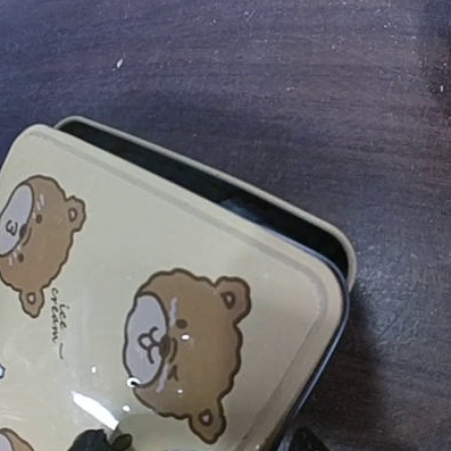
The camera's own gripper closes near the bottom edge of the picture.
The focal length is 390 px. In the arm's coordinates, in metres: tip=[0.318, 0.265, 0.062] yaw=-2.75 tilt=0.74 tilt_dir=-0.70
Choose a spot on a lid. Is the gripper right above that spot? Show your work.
Lid: pixel (122, 307)
Going straight down, the gripper lands at: (195, 448)
Gap right in the picture ≈ -0.015 m
Gap up in the picture ≈ 0.037 m
Picture right, in the arm's axes = (cos(yaw), sin(yaw)) = (cos(-2.75), sin(-2.75)) = (-0.924, -0.382)
Picture up, in the arm's axes = (-sin(yaw), cos(yaw)) = (0.382, -0.924)
Move = gap right × picture right + gap up × picture up = -0.015 × (-0.924, -0.382) + 0.037 × (0.382, -0.924) = (0.028, -0.028) m
Goal = tip + move = (0.318, 0.265) + (0.028, -0.028) = (0.346, 0.237) m
Distance to move = √(0.028² + (-0.028)²) = 0.040 m
Lined up (within 0.02 m)? 0.040 ≥ 0.02, so no
